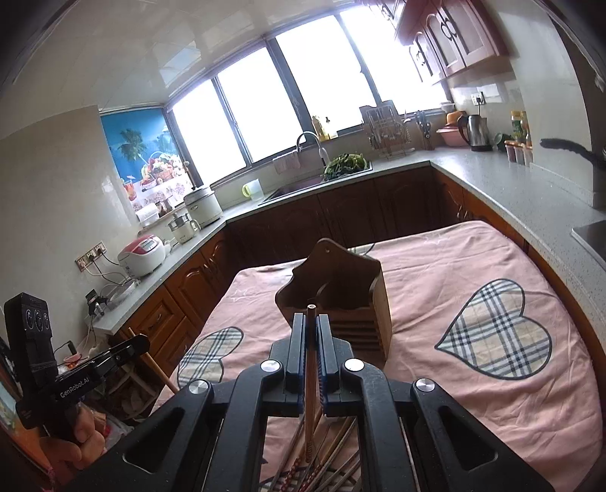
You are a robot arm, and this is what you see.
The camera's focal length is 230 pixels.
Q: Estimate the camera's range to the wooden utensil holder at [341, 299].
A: I'd say 33 cm.
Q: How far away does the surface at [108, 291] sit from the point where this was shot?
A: 110 cm.
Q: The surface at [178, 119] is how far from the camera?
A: That's 197 cm.
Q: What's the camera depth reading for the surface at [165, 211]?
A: Roughly 174 cm.
